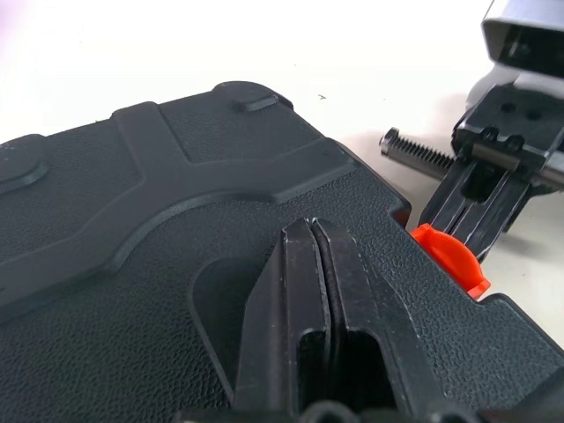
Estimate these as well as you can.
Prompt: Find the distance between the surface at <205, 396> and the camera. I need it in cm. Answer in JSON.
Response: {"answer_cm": 7.3}

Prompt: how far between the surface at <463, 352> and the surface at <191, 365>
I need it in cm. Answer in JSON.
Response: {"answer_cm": 6.4}

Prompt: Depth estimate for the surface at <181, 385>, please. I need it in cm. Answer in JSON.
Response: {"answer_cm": 7.5}

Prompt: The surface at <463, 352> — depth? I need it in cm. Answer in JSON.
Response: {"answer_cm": 8.2}

